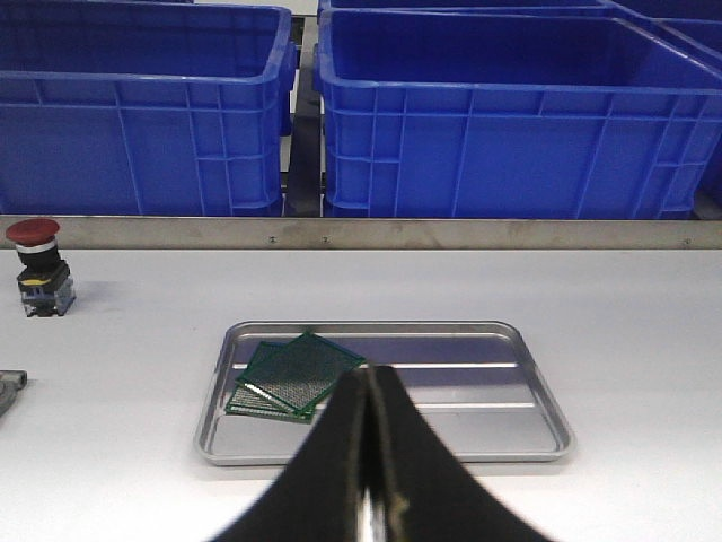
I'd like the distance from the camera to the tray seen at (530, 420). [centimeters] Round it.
36 centimeters

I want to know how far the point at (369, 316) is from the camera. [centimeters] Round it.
47 centimeters

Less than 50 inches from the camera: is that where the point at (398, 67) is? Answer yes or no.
yes

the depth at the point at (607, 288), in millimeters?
520 millimeters

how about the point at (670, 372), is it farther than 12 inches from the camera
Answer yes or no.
yes

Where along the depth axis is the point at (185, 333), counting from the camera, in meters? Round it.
0.45 meters

